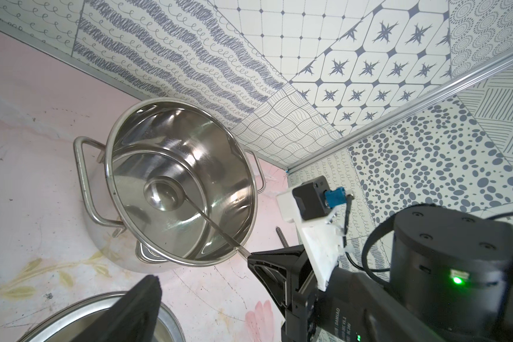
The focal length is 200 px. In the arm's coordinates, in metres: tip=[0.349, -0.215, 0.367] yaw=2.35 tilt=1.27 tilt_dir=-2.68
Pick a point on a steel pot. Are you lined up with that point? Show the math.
Steel pot: pixel (168, 139)
Where the gripper would land if lowered vertically: (87, 322)
Error right in the picture ≈ 0.003 m
Error up in the picture ≈ 0.306 m
Picture right, in the arm's axes = (cos(yaw), sin(yaw)) = (cos(2.35), sin(2.35)) = (-0.703, 0.711)
Picture up, in the arm's axes = (-sin(yaw), cos(yaw)) = (-0.711, -0.703)
Move = error right × picture right + error up × picture up = 0.003 × (-0.703, 0.711) + 0.306 × (-0.711, -0.703) = (-0.220, -0.213) m
Target = tip + move = (0.349, -0.215) + (-0.220, -0.213) = (0.129, -0.428) m
Length of the move = √((-0.220)² + (-0.213)²) = 0.306 m
Lined up (within 0.02 m)? 0.306 ≥ 0.02, so no
